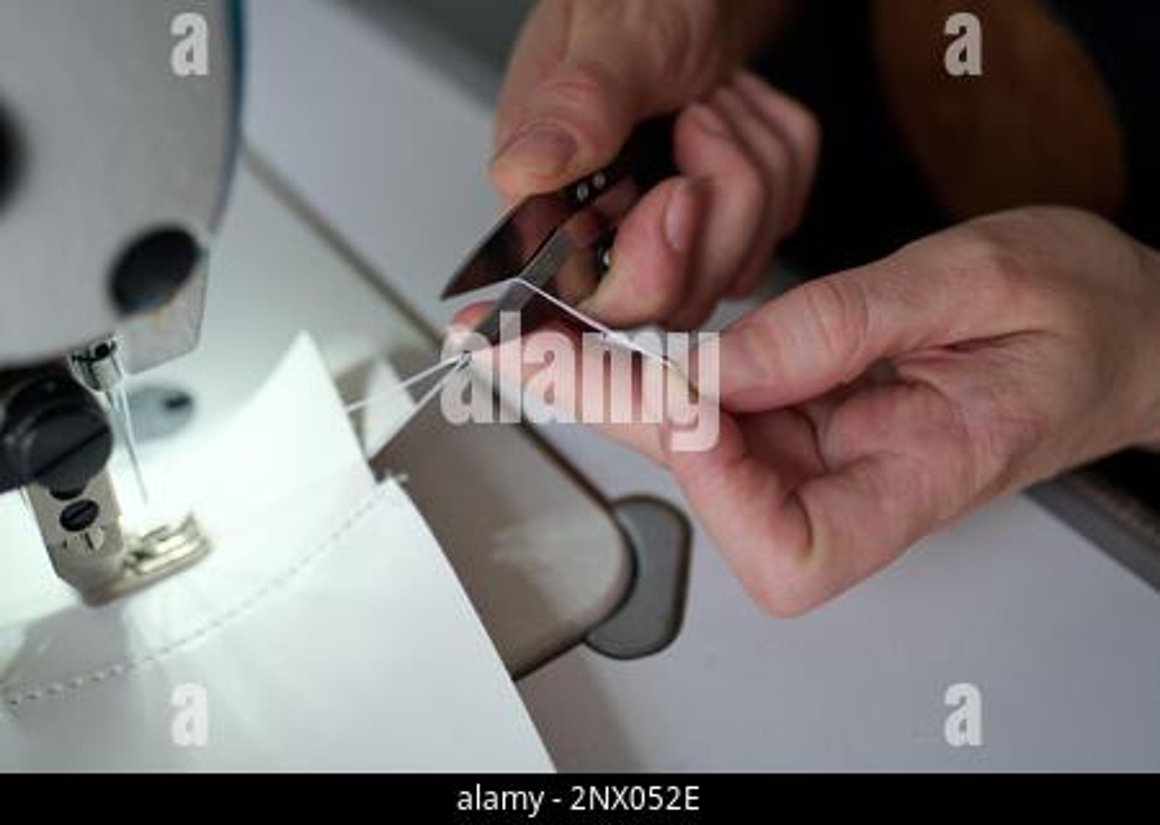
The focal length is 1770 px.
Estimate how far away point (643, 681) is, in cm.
36.4
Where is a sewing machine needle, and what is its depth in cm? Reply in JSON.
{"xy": [130, 436], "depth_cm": 36.3}
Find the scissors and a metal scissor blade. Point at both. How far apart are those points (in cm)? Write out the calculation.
Scissors: at (552, 251), depth ≈ 36.8 cm
Metal scissor blade: at (511, 243), depth ≈ 36.0 cm
Offset in the image plane ≈ 0.8 cm
Depth offset = 36.8 − 36.0 = 0.8 cm
Total distance = √(offset in the image plane² + depth offset²) = √(0.8² + 0.8²) = 1.1 cm
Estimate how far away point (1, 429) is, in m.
0.300
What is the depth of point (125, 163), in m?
0.277
